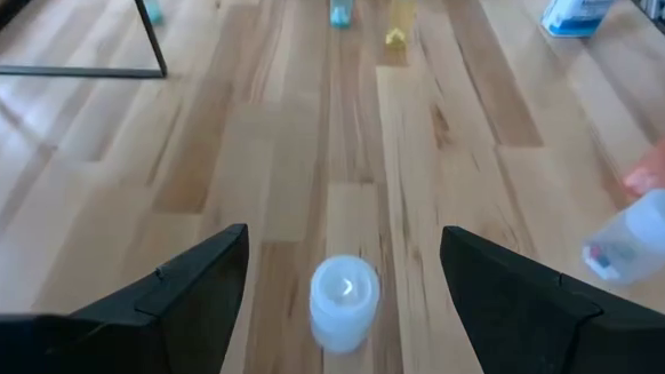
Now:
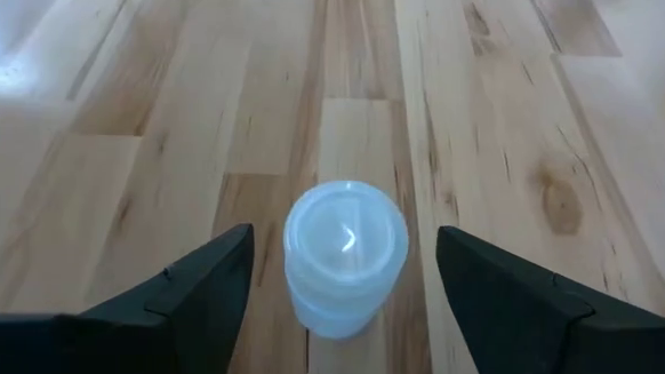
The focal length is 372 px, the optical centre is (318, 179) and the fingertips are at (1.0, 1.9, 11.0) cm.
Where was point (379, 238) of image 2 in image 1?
[364, 287]
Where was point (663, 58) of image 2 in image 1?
[573, 148]
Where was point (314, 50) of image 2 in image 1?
[321, 145]
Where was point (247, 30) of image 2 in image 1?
[272, 129]
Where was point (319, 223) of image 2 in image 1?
[331, 279]
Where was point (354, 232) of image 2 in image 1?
[351, 283]
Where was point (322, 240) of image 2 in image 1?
[332, 288]
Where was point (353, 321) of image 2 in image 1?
[351, 339]
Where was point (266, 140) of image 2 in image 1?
[289, 215]
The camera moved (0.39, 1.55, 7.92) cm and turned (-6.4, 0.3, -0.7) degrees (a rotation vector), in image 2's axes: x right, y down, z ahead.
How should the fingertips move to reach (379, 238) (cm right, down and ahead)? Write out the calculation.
In image 1: (364, 287)
Lens distortion: small
With the camera's turn undone = (364, 287) rotated by (6.4, -0.3, 0.7) degrees = (360, 244)
Parallax in x = 360 - 379 = -19 px
Pixels from centre = 360 - 318 = 42 px
Depth = (focal length × move right - pixels from centre × move ahead) / parallax = (372 × 0.39 - 42 × 7.92) / (-19) = (145.08 - 332.64) / (-19) = -187.56 / (-19) = 9.9 cm
Right of the camera = (x - centre x) × depth / focal length = (379 - 318) × 9.9 / 372 = 1.6 cm
Down from the camera = (y - centre y) × depth / focal length = (238 - 179) × 9.9 / 372 = 1.6 cm
Offset = (right, down, depth) - fingertips = (1.6, 1.6, 9.9) - (1.0, 1.9, 11.0) = (0.6, -0.3, -1.1) cm
Would closing now pinch that exact spot? yes
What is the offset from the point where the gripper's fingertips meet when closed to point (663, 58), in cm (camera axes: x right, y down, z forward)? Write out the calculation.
In image 1: (573, 148)
Lens distortion: small
With the camera's turn undone = (573, 148) rotated by (6.4, -0.3, 0.7) degrees = (575, 109)
Parallax in x = 575 - 663 = -88 px
Pixels from centre = 575 - 318 = 257 px
Depth = (focal length × move right - pixels from centre × move ahead) / parallax = (372 × 0.39 - 257 × 7.92) / (-88) = (145.08 - 2035.44) / (-88) = -1890.36 / (-88) = 21.5 cm
Right of the camera ≈ 20.2 cm
Down from the camera ≈ -7.1 cm
Offset = (right, down, depth) - fingertips = (20.2, -7.1, 21.5) - (1.0, 1.9, 11.0) = (19.2, -9.0, 10.5) cm
Would closing now pinch that exact spot? no
